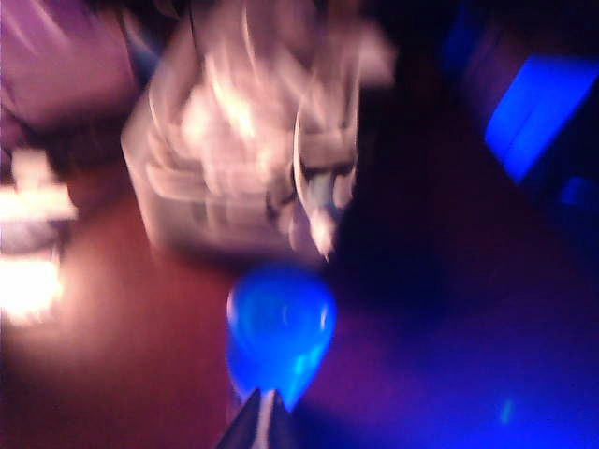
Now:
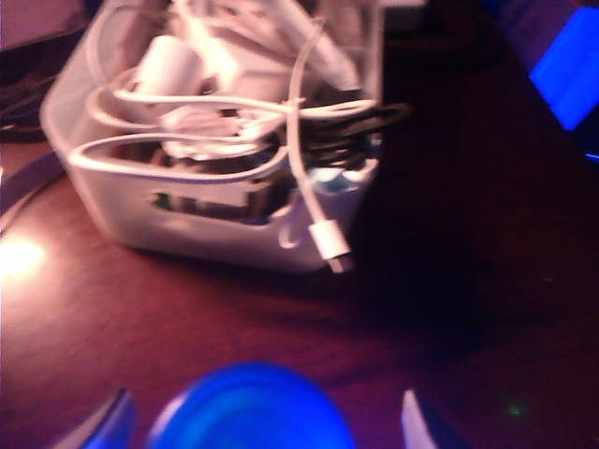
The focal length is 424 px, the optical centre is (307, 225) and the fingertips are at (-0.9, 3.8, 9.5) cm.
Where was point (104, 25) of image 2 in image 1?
[156, 83]
